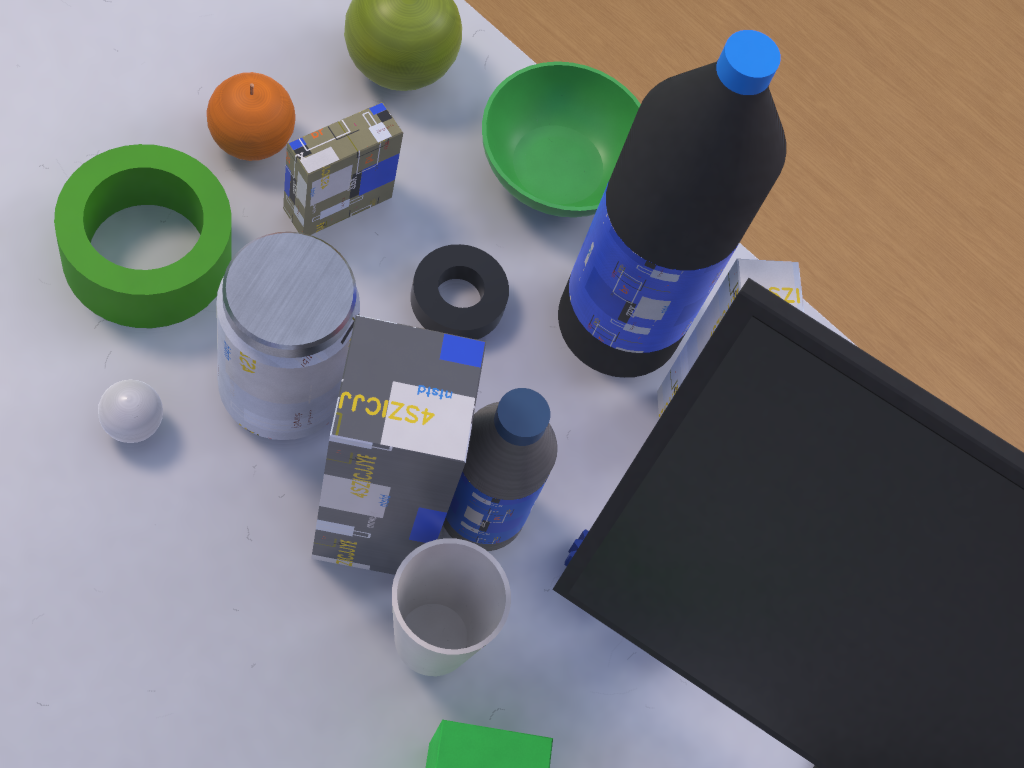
Question: the bottle at <503, 470> or the bowl at <557, 135> nearer to camera
Answer: The bottle is closest.

Question: the spot at <452, 6> or the jar at <284, 334> nearer to camera
Answer: The jar at <284, 334> is closest.

Question: the spot at <514, 152> or the spot at <90, 530> nearer to camera
Answer: The spot at <90, 530> is closest.

Question: the spot at <406, 559> or the spot at <858, 82> nearer to camera
Answer: The spot at <406, 559> is closest.

Question: Let me know the depth of the spot at <605, 405>. I need it in centimetres. Roughly is fine.
Answer: Maybe 107 centimetres.

